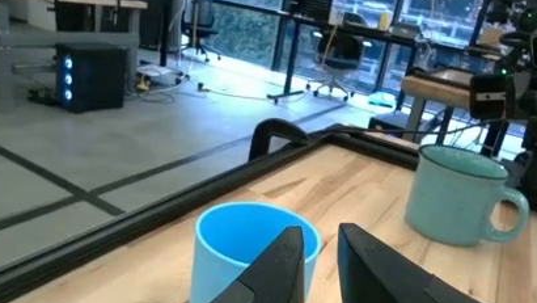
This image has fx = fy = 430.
Prompt: the blue mug seen at column 460, row 189, width
A rough figure will do. Tell me briefly.
Response: About 138 millimetres, judging by the image.

Prompt: Is the blue mug seen at column 460, row 189 or the bright-blue mug seen at column 239, row 226 the nearer one? Tell me briefly.
Response: I'd say the bright-blue mug.

